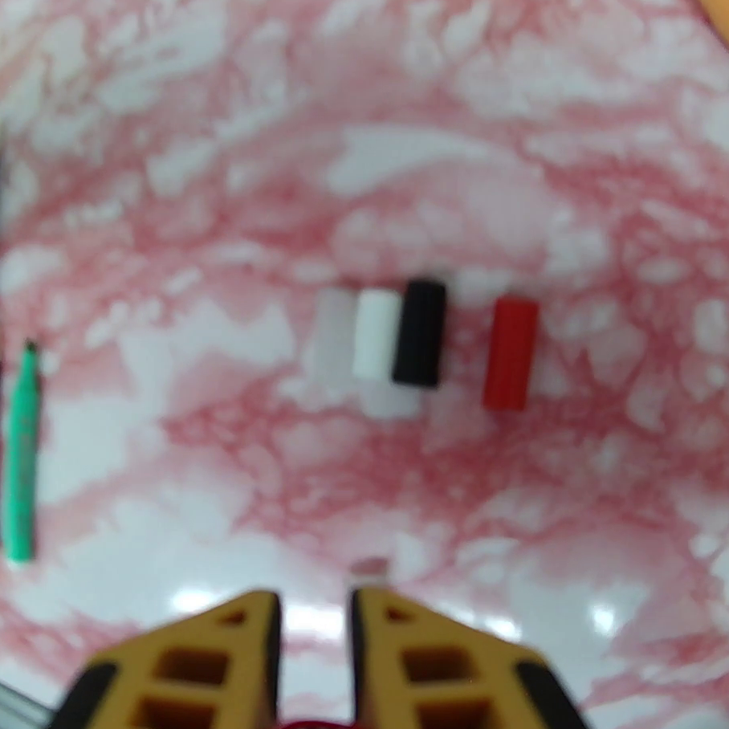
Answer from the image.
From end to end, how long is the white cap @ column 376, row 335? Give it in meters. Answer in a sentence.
In real life, the white cap @ column 376, row 335 is about 0.032 m long.
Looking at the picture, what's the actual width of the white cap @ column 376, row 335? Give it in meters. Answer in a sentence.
To fit around the white cap @ column 376, row 335, the fingers should spread 0.016 m.
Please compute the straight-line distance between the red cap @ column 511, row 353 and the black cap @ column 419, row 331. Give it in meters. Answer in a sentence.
From the red cap @ column 511, row 353 to the black cap @ column 419, row 331 it is 0.032 m.
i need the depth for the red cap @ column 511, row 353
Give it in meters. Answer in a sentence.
The distance between the camera and the red cap @ column 511, row 353 comes out to 0.172 m.
